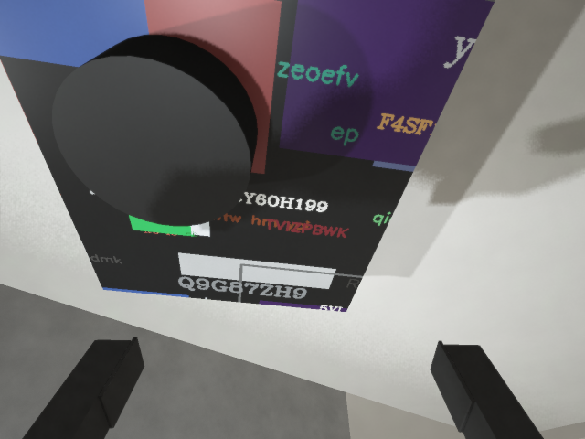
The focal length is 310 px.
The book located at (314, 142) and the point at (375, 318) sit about 6.7 inches from each other.
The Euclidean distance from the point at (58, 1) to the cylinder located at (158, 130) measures 1.7 inches.
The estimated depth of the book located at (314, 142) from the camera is 4.4 inches.
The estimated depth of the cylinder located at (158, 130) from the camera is 3.4 inches.
